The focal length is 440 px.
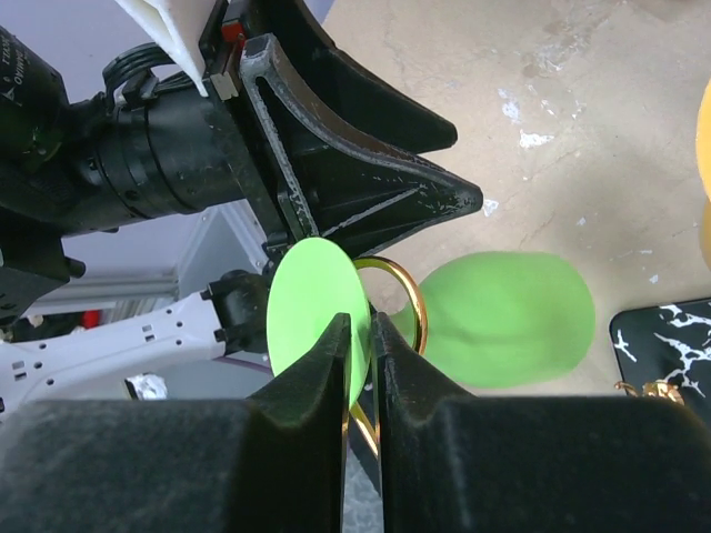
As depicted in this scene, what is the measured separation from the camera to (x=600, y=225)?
361 millimetres

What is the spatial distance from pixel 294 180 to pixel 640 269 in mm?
306

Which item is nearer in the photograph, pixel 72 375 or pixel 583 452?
pixel 583 452

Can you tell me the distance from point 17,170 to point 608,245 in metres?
0.386

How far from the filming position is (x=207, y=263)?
0.745 m

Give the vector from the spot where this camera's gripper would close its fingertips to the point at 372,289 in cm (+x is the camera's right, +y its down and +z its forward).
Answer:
(1.3, 0.4, 37.4)

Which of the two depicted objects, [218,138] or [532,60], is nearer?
[218,138]

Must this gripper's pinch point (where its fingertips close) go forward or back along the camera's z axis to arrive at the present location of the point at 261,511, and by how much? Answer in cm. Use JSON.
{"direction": "back", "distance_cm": 10.9}

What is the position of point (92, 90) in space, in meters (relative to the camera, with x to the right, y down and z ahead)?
(-0.318, -0.214, 0.506)

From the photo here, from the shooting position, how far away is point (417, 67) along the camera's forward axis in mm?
468

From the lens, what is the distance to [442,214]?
0.205 meters

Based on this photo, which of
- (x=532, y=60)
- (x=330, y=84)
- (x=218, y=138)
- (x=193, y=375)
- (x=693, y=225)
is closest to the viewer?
(x=218, y=138)

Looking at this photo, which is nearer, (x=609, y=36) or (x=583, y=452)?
(x=583, y=452)

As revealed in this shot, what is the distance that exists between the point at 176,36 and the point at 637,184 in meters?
0.346

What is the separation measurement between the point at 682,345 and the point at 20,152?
0.400 metres

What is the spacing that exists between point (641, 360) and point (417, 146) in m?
0.243

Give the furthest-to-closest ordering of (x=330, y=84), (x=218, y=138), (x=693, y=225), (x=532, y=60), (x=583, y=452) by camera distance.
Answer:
(x=532, y=60) > (x=693, y=225) > (x=330, y=84) > (x=218, y=138) > (x=583, y=452)

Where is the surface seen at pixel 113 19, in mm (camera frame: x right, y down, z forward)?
(-269, -273, 465)

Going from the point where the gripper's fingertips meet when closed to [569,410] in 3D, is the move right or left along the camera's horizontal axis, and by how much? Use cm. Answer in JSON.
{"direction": "right", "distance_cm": 1.7}

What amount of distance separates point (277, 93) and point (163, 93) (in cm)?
7.0

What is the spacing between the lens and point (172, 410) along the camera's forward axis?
0.113ft

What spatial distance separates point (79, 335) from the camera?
0.405 meters

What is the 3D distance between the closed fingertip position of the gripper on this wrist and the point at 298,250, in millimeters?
46

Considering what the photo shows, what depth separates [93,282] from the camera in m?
0.716

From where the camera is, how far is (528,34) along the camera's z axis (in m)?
0.391

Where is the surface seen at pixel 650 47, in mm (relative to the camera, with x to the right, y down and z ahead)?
(222, -174, 333)

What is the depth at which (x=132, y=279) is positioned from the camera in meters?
0.765
